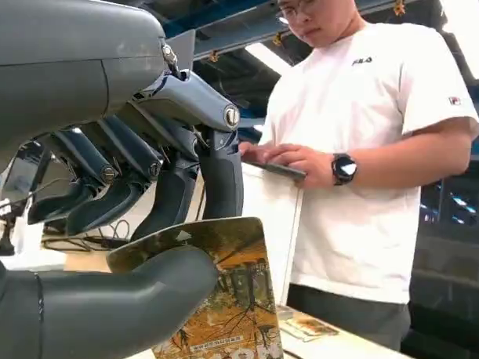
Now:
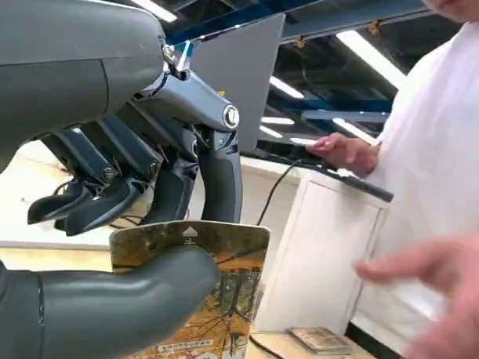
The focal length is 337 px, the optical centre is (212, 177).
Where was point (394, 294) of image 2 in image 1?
[319, 259]
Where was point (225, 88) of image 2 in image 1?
hidden
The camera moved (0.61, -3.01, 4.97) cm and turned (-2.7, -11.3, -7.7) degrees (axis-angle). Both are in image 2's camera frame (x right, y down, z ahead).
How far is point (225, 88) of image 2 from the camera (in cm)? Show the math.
In image 1: hidden, so can't triangulate
Estimated depth ≈ 68.0 cm
